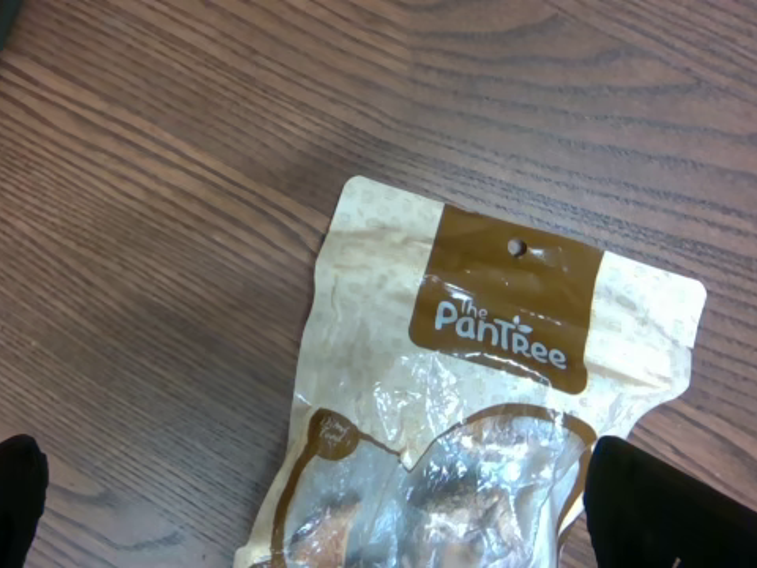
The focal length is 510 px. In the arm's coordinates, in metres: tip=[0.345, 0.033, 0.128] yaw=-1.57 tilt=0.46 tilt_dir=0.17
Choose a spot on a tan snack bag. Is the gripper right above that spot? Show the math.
Tan snack bag: pixel (500, 340)
Where the gripper would land: (328, 365)
Error right in the image ~ 0.067 m
Error up in the image ~ 0.012 m
Image right, in the arm's axes = (cos(yaw), sin(yaw)) = (cos(-1.57), sin(-1.57)) = (0.001, -1.000)
Image up, in the arm's axes = (-sin(yaw), cos(yaw)) = (1.000, 0.001)
Move = error right * image right + error up * image up = 0.067 * (0.001, -1.000) + 0.012 * (1.000, 0.001) = (0.012, -0.067) m
Goal = tip + move = (0.345, 0.033) + (0.012, -0.067) = (0.357, -0.034) m
Distance to move = sqrt(0.012**2 + (-0.067)**2) = 0.068 m
Lined up (within 0.02 m)? 0.068 >= 0.02, so no
